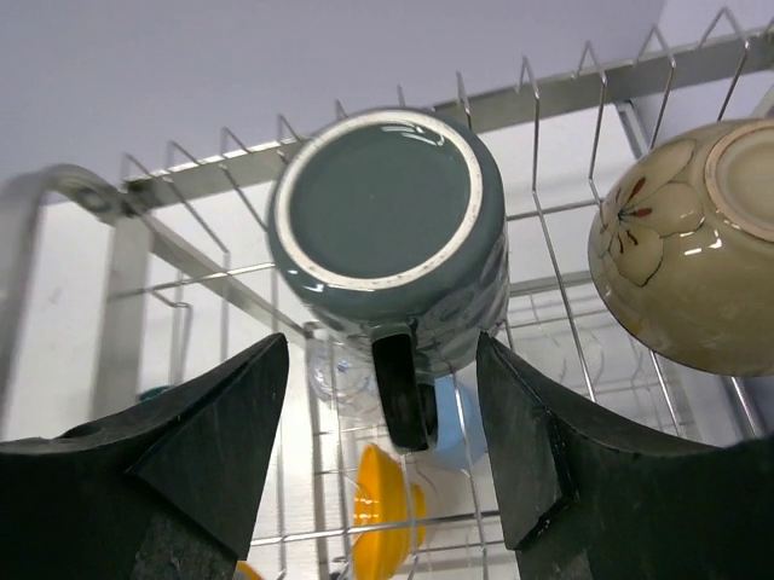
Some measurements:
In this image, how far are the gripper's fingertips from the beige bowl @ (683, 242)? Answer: 11.9 cm
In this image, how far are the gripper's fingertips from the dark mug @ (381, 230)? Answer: 3.7 cm
